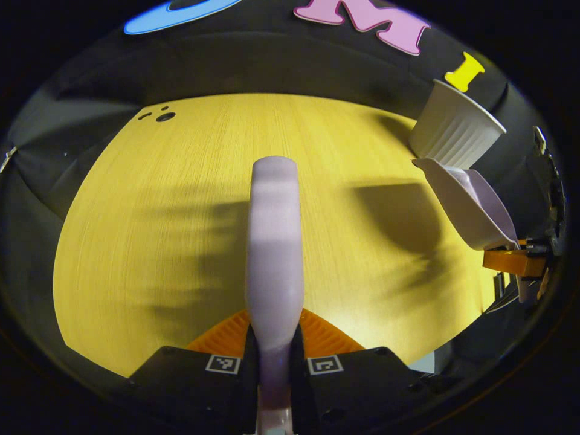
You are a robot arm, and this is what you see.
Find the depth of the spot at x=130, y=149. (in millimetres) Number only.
275
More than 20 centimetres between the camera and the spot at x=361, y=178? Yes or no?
Yes
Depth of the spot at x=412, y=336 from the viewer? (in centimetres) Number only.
18.0
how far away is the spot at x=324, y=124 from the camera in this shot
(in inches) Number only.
15.2
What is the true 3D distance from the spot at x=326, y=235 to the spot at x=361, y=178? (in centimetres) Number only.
14.3
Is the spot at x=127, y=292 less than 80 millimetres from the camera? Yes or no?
No
